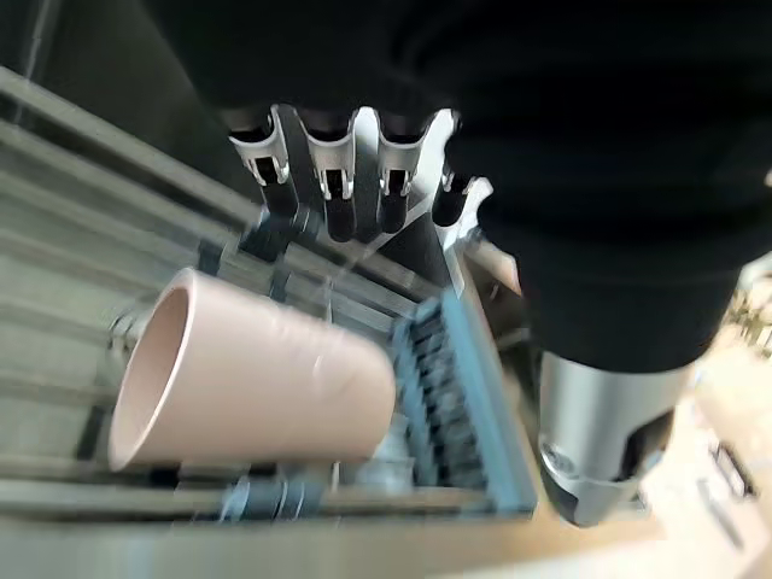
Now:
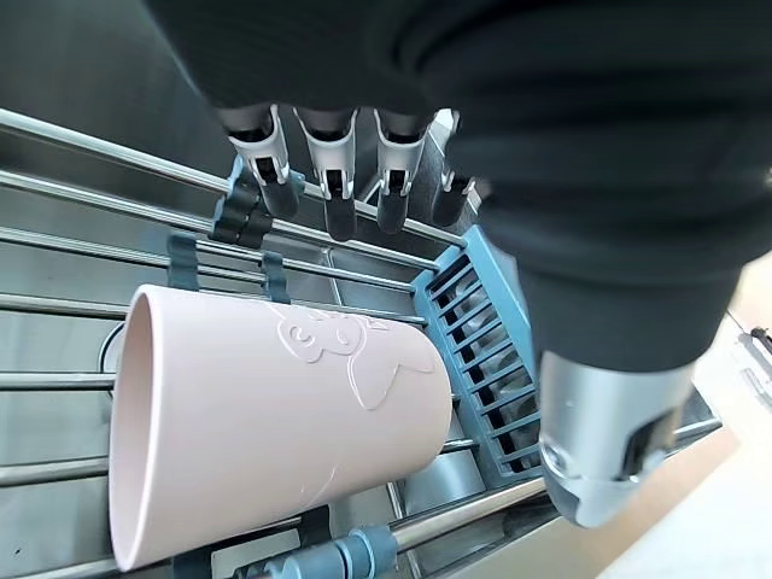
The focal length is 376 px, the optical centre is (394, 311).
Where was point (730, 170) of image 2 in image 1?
on the gripper
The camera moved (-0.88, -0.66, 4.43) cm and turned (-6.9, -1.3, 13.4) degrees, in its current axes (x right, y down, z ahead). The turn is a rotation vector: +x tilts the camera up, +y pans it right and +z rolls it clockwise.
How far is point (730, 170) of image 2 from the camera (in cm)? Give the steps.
Same point in image 1: it moves with the camera, so can't triangulate
Depth by eye ≈ 4.5 cm
